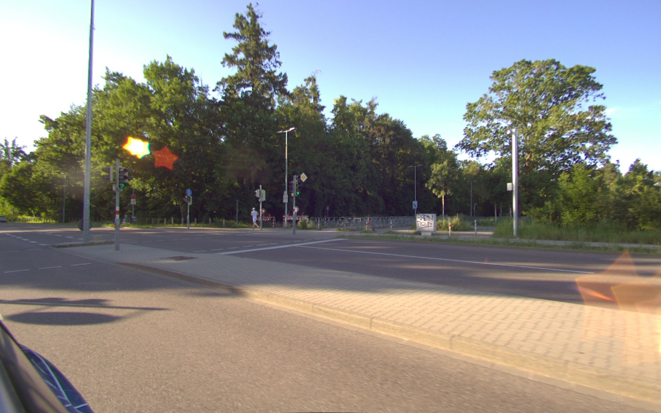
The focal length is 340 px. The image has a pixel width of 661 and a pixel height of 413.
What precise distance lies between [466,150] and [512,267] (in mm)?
54108

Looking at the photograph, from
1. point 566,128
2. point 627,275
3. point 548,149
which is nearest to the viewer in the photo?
point 627,275

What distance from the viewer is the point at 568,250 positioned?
11295mm

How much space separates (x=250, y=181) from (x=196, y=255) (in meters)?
32.4

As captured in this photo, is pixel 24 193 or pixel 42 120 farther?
pixel 24 193

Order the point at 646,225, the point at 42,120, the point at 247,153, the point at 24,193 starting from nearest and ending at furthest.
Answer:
the point at 646,225 → the point at 247,153 → the point at 42,120 → the point at 24,193

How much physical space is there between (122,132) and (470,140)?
159 ft

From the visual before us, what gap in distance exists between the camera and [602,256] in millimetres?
10360

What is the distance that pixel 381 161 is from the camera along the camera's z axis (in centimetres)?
6555

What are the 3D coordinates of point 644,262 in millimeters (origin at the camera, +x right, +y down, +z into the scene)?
(8431, 1471, 9082)

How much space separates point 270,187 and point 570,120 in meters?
42.1

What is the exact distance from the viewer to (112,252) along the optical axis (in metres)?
13.4

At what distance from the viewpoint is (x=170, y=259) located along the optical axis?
33.9ft

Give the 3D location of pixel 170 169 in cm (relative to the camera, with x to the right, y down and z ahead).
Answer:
(-1522, -338, 3374)

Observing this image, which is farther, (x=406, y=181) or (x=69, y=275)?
(x=406, y=181)

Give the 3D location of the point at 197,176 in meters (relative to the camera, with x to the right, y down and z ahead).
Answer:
(-14.69, -3.27, 39.43)

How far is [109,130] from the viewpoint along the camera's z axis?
117ft

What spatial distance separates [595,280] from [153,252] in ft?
43.2

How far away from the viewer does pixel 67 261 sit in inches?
438

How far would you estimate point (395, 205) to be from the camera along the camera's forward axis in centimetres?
6834

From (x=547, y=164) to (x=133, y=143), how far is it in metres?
55.3

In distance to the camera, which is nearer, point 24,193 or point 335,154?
point 335,154

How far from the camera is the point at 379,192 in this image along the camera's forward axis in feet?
225
